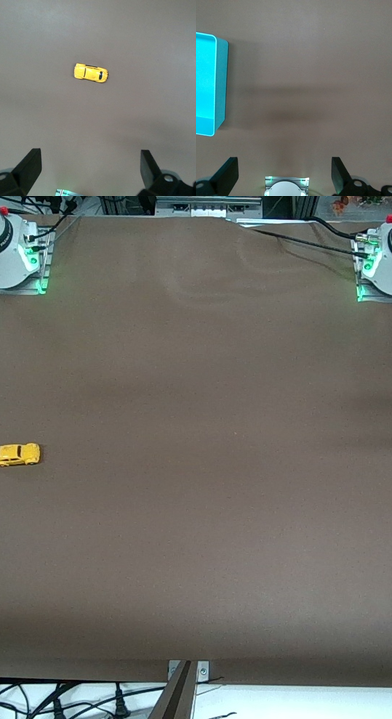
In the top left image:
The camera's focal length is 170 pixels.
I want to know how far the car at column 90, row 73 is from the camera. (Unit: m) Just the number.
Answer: 0.52
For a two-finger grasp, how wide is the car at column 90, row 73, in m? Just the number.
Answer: 0.04
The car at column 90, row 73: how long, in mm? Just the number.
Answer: 108
